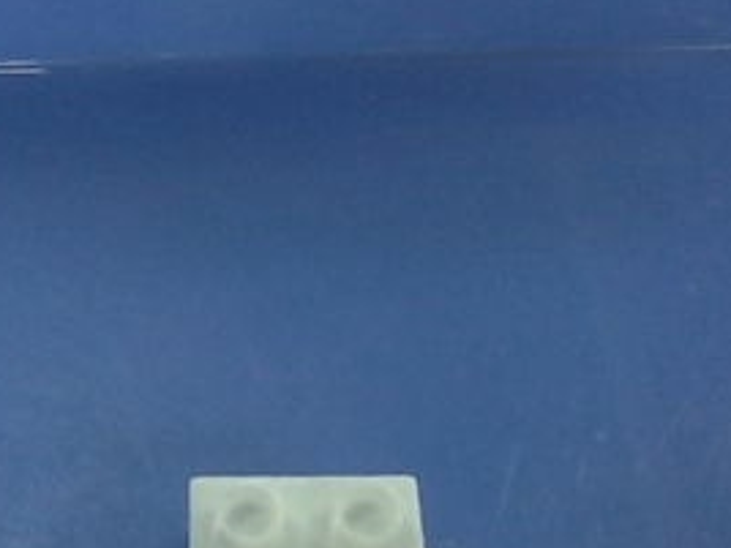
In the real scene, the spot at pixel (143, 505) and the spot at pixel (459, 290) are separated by 6.9 cm, point to point.
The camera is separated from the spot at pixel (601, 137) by 25.2 cm.
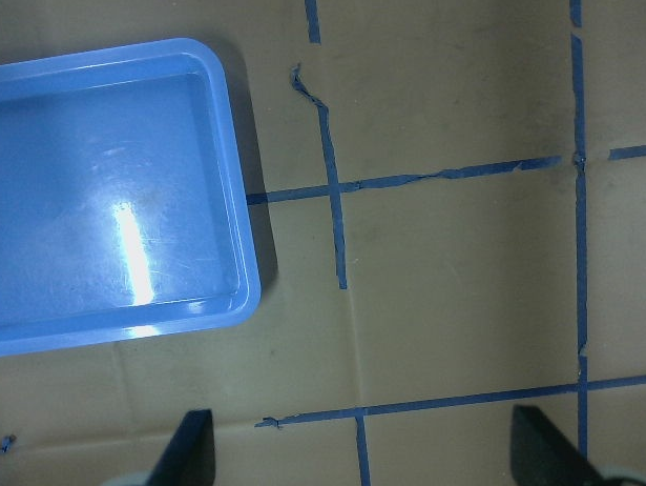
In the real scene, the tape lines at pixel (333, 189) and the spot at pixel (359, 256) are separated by 7.0 cm, point to point.
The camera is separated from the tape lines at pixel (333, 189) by 47.0 cm.
